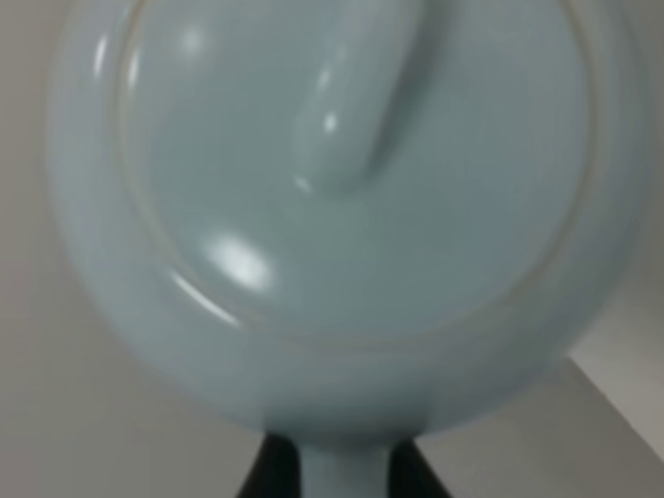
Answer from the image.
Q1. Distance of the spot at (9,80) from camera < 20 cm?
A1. No.

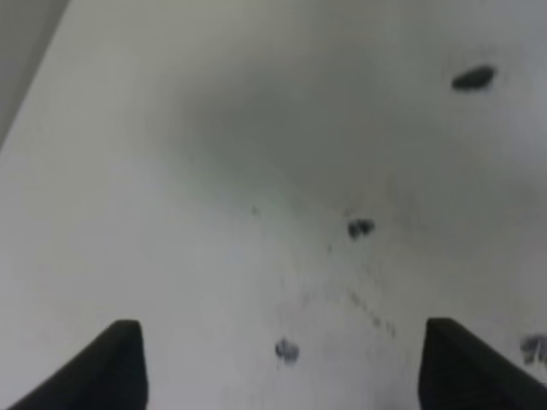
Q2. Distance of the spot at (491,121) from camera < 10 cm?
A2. No.

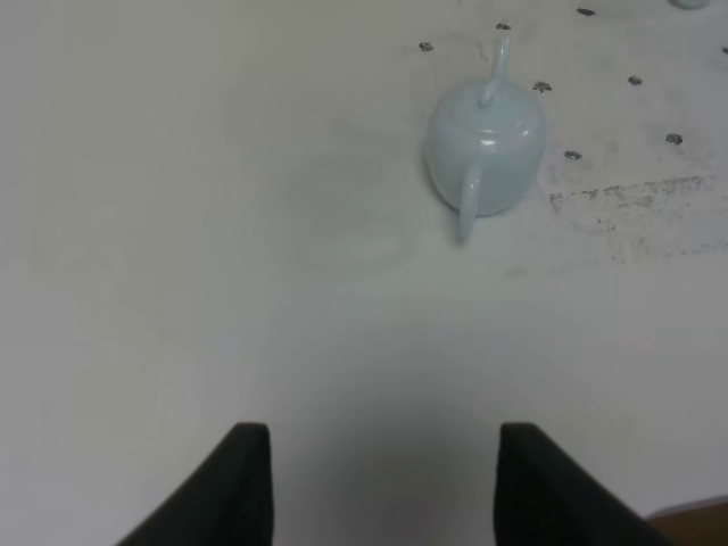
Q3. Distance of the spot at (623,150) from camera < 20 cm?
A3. No.

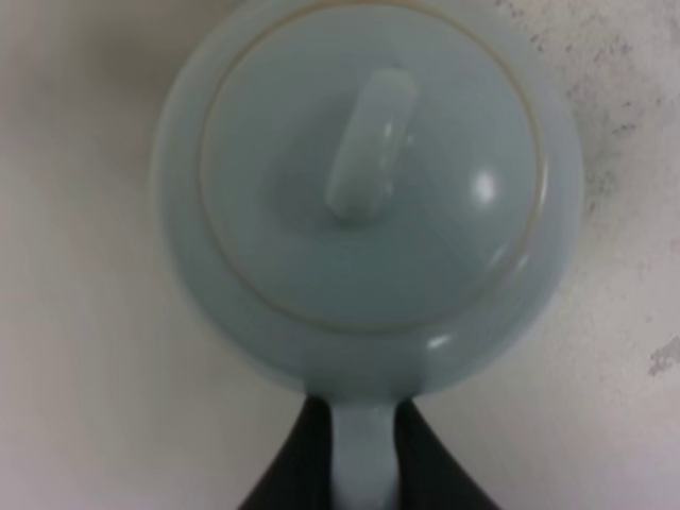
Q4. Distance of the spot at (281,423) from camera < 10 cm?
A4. No.

